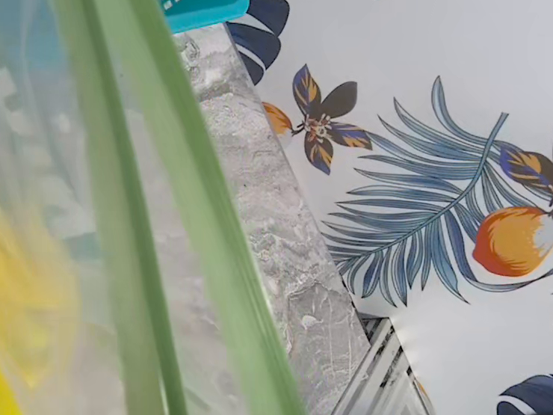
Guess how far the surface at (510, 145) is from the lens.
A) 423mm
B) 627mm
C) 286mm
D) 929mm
B
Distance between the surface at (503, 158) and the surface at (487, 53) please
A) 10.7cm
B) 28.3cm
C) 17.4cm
A
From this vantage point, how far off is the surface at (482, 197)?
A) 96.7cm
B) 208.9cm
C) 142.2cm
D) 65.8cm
D
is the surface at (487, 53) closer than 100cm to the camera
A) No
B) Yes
B
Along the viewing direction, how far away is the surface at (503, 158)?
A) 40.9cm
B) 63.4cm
B
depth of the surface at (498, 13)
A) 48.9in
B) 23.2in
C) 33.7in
B
